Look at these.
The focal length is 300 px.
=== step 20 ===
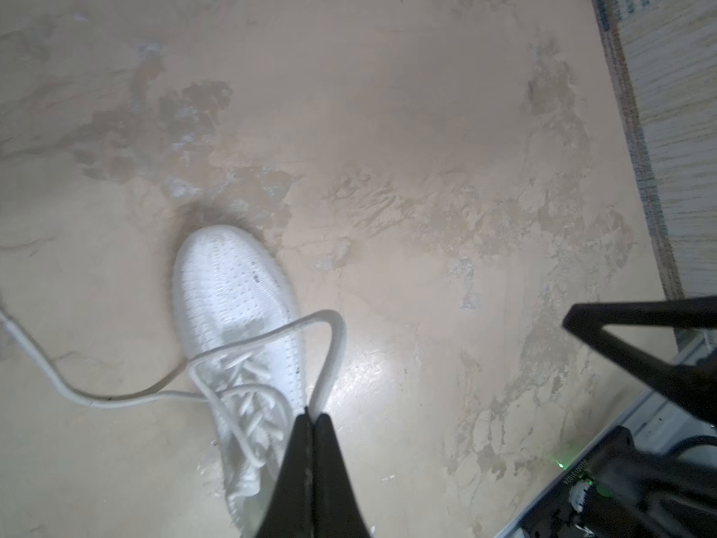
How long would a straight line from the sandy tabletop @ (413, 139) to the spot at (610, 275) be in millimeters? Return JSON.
{"value_mm": 334}
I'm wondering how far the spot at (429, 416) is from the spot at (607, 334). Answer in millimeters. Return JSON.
{"value_mm": 207}
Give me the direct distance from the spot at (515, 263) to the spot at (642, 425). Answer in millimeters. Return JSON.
{"value_mm": 317}
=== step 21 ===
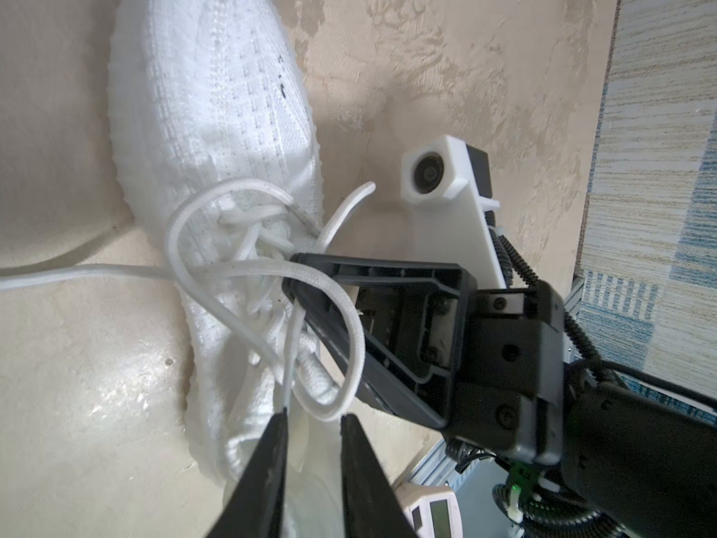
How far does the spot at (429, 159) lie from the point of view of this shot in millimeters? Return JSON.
{"value_mm": 176}
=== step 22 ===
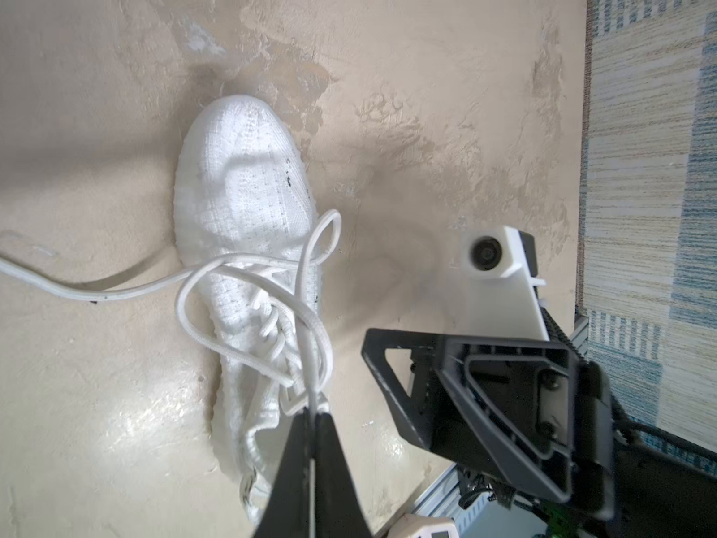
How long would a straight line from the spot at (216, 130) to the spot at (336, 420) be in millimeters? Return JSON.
{"value_mm": 245}
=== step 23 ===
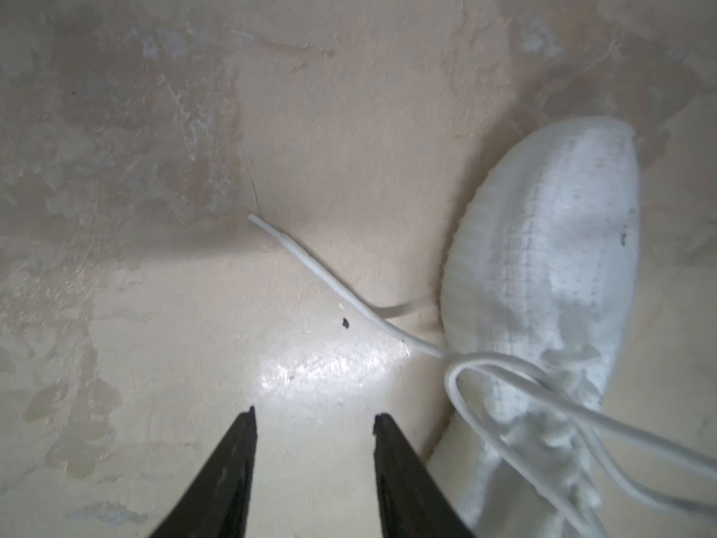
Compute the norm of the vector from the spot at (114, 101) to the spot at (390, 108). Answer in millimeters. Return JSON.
{"value_mm": 119}
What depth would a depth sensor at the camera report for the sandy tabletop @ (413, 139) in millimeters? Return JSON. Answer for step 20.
{"value_mm": 314}
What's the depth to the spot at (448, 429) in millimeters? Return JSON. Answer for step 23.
{"value_mm": 185}
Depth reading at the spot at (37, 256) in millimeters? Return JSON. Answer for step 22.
{"value_mm": 130}
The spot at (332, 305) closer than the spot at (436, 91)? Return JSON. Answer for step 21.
{"value": true}
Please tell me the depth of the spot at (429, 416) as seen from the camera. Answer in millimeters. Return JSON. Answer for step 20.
{"value_mm": 336}
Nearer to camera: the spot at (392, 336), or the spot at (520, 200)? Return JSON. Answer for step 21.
{"value": "spot at (392, 336)"}
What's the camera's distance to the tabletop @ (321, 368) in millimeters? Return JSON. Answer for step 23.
{"value_mm": 164}
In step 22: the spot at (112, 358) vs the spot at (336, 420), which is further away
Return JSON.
{"value": "spot at (336, 420)"}
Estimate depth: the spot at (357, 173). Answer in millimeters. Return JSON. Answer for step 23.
{"value_mm": 143}
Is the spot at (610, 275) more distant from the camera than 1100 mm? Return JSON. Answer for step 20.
{"value": false}
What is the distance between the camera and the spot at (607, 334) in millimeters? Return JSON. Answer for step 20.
{"value_mm": 171}
